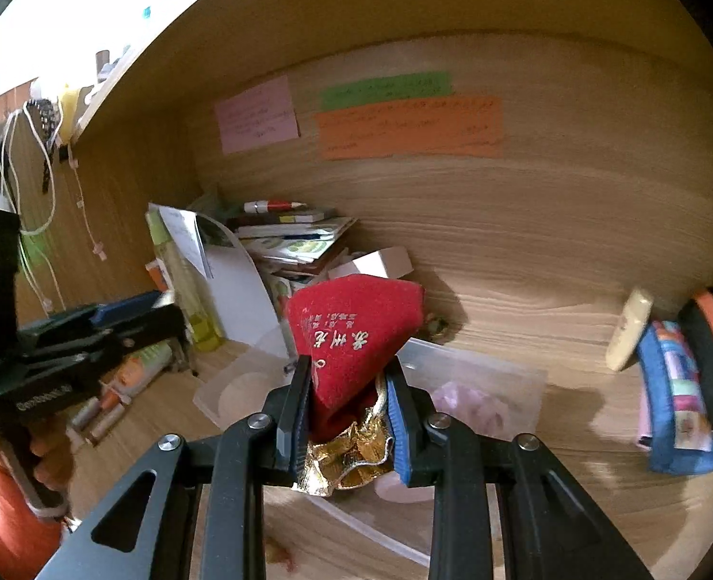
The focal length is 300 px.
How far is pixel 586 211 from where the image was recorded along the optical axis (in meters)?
0.22

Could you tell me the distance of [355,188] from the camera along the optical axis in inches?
13.27

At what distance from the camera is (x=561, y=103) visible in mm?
183

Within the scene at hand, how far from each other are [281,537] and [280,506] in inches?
1.21

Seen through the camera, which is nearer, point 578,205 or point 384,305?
point 384,305

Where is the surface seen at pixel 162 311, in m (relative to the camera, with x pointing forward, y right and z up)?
(0.134, -0.104, -0.012)

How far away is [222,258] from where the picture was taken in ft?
1.02

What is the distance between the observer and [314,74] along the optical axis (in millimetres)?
272

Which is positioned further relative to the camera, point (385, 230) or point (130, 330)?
point (385, 230)

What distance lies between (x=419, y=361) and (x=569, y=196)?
0.23 meters

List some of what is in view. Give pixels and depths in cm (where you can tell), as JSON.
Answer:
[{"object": "orange note", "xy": [410, 128], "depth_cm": 27.0}, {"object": "blue patterned pouch", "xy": [674, 395]}, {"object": "red fabric pouch", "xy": [355, 329], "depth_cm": 10.7}, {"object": "clear plastic container", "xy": [483, 382]}, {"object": "cream tube", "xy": [630, 329]}, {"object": "pink note", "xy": [256, 115], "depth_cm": 33.1}]

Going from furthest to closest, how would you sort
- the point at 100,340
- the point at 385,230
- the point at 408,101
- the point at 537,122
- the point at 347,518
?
the point at 385,230 > the point at 408,101 > the point at 537,122 > the point at 347,518 > the point at 100,340

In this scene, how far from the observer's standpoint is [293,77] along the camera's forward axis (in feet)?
0.93

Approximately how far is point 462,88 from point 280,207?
0.846 feet

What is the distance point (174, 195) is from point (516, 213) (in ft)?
1.59

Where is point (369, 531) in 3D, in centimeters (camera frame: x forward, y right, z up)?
(12.1, 0.8, -13.2)

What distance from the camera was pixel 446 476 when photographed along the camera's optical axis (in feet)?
0.19

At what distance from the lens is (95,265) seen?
289 millimetres
